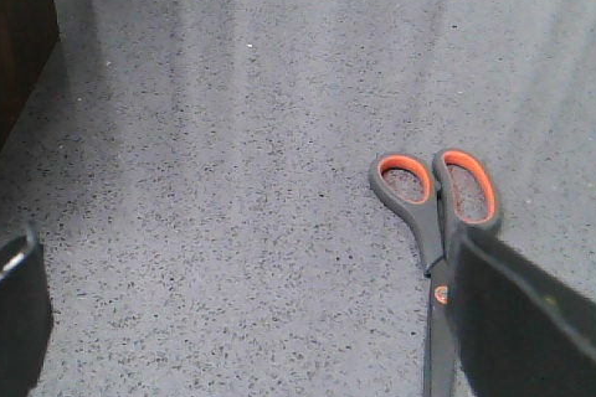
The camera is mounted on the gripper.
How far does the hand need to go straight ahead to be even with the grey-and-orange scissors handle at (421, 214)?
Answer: 21.5 cm.
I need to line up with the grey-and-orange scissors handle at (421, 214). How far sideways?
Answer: Right by 10.3 cm.
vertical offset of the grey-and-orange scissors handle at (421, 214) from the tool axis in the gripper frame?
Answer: Down by 11.4 cm.
